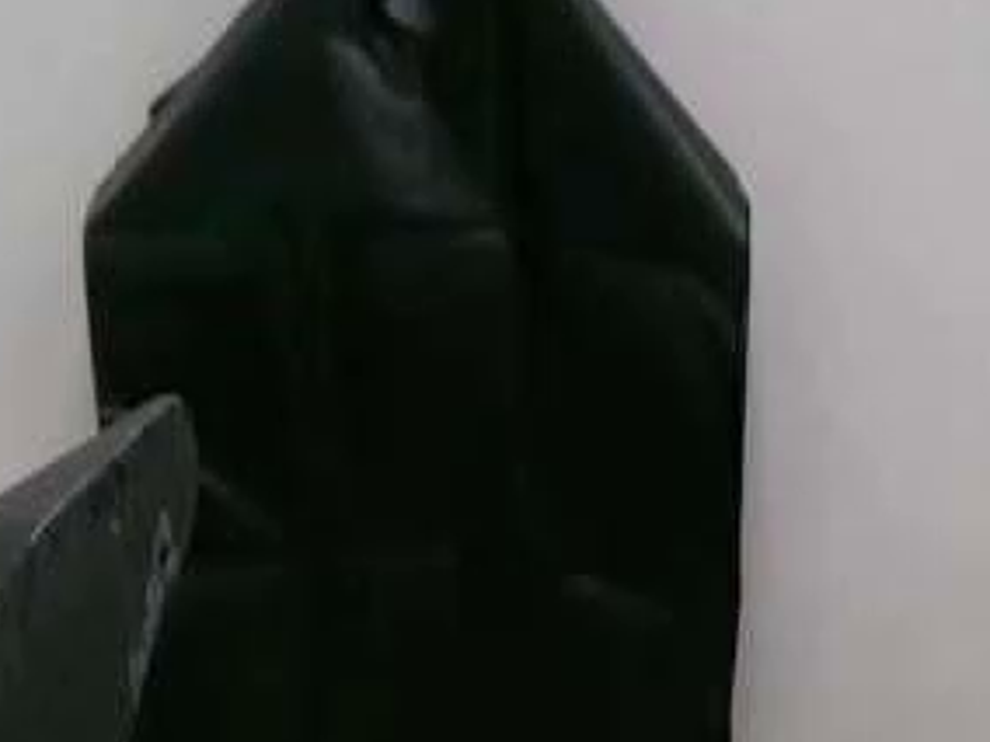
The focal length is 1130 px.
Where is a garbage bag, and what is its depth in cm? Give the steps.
Position in the image: (416, 242)
Edge pixels: (87, 267), (746, 288)
Apparent size = √((746 − 87)² + (288 − 267)²) = 659 px
True size ≈ 28.7 cm
Distance from the camera = focal length × true size / apparent size = 1130 × 28.7 / 659 = 49.2 cm
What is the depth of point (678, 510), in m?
0.495
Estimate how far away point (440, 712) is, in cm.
56.0
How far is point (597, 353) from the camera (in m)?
0.495
